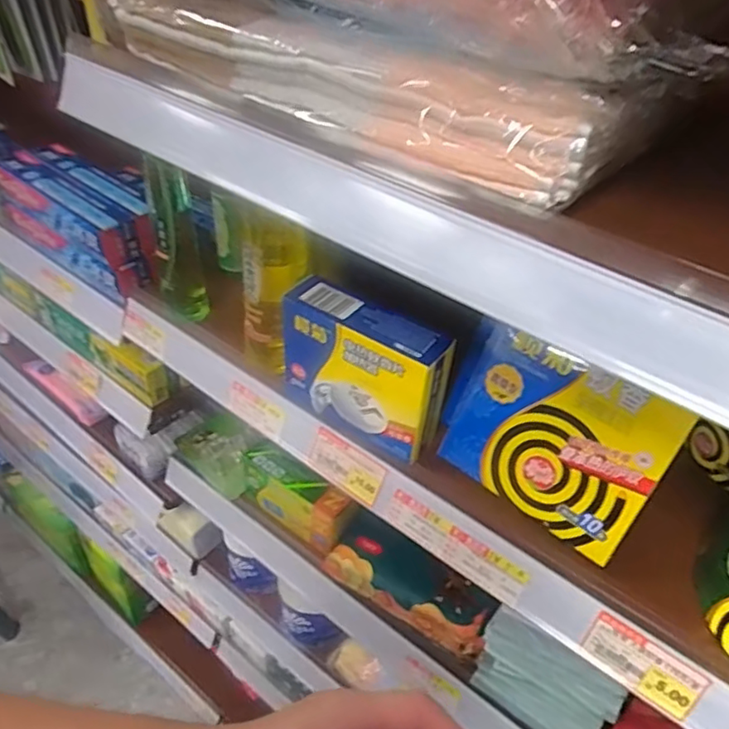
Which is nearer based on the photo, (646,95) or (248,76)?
(646,95)

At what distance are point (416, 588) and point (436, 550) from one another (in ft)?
0.669

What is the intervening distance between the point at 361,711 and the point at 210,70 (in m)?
0.402

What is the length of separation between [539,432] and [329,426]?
17.2 cm

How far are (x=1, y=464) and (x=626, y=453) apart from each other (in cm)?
176.7

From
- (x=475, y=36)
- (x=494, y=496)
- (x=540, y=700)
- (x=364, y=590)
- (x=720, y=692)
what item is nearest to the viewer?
(x=475, y=36)

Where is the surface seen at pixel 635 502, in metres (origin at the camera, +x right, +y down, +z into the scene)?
(0.175, 0.089, 0.389)

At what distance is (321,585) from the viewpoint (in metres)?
0.702

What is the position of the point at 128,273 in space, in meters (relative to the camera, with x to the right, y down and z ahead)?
(-0.248, -0.095, 0.635)

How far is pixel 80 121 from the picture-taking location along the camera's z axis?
48.5 centimetres

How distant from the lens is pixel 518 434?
426 millimetres

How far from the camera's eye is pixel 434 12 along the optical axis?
323mm

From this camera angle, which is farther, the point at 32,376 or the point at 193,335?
the point at 32,376

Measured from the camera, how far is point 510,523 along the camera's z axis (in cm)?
44.0

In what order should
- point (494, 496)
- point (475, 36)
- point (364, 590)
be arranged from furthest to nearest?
point (364, 590) → point (494, 496) → point (475, 36)

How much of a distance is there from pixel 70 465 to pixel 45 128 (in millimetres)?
609

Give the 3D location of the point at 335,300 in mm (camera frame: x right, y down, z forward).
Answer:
(-22, -49, 458)

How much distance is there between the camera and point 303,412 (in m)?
0.511

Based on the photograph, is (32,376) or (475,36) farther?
(32,376)

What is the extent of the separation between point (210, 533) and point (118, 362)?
1.091 feet

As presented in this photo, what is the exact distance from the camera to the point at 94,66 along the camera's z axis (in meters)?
0.435

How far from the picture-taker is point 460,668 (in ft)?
1.978

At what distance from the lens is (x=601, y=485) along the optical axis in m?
0.399
